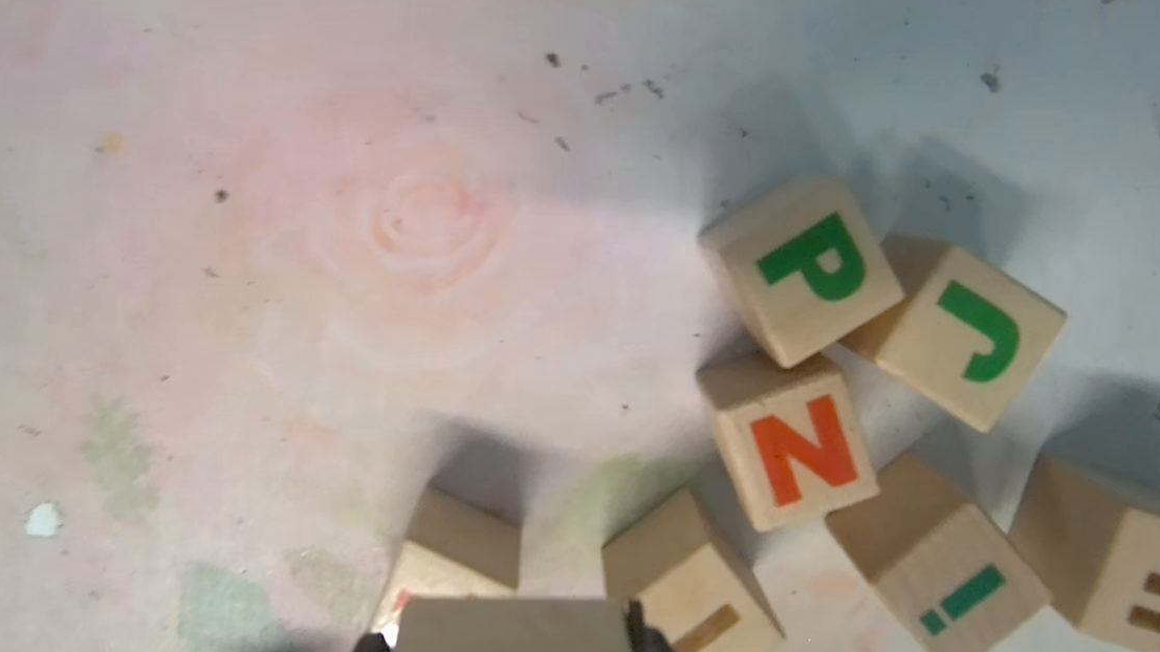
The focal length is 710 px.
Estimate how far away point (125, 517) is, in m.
0.204
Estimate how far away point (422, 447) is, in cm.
19.5
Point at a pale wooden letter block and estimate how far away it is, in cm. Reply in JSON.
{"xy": [927, 545], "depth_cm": 15.8}
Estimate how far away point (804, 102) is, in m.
0.178
